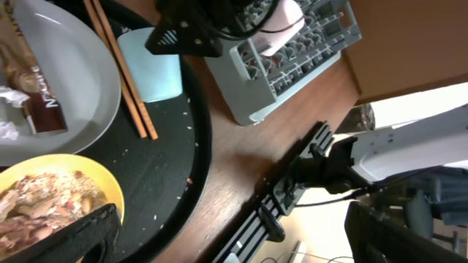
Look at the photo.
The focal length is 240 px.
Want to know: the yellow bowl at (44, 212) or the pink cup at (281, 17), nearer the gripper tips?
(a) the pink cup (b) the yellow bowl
(b)

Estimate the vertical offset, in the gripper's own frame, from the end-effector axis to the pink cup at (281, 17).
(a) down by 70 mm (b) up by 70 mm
(b)

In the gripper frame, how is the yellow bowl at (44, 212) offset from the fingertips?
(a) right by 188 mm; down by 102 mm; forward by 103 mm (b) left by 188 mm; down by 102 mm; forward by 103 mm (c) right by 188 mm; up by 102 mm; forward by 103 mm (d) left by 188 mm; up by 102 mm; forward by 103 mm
(b)

